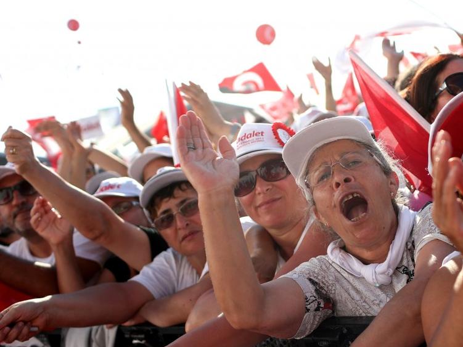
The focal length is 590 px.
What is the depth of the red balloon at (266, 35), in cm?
581.2
